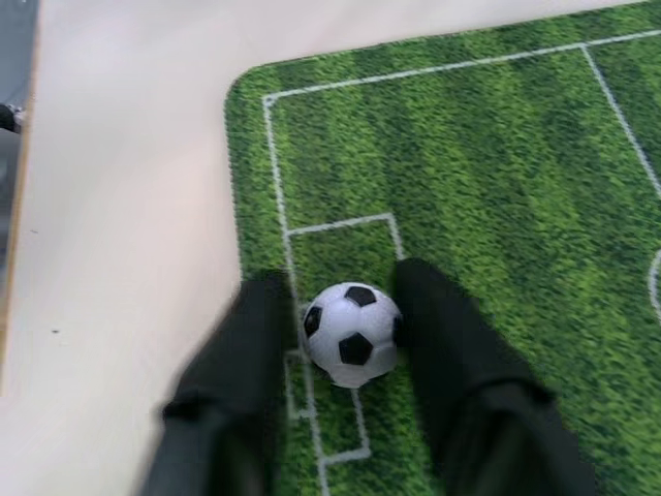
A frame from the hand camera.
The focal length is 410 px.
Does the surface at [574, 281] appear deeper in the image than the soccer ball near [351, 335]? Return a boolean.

true

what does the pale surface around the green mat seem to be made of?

smooth laminate or painted board

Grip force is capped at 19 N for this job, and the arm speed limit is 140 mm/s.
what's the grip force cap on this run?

The grip force cap is 19 N.

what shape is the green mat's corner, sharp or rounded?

rounded

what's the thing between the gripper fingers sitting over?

It's over a green mat printed like a football pitch, on a pale tabletop.

